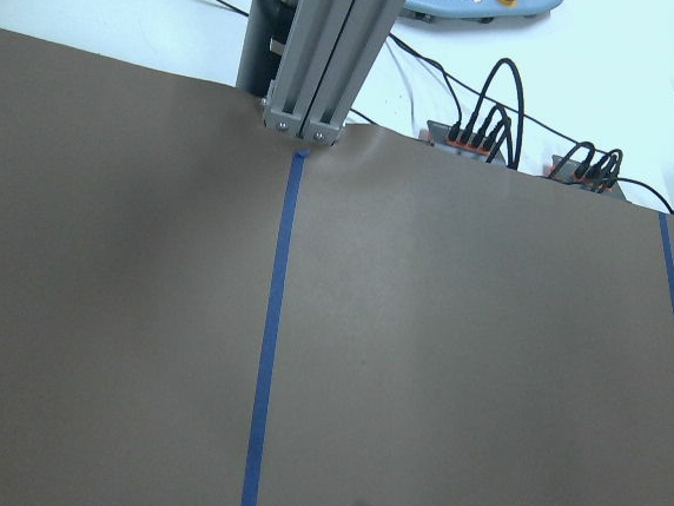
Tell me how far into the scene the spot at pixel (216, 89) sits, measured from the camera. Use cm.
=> Around 47.5 cm.
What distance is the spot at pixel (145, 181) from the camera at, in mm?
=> Around 422 mm.
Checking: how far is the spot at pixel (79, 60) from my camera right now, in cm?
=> Around 44.7 cm.
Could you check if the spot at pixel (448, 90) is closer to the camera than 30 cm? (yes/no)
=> No.
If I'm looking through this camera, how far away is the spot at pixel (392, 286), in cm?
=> Around 45.0 cm.
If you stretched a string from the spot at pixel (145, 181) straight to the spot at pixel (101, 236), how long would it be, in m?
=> Around 0.056 m.
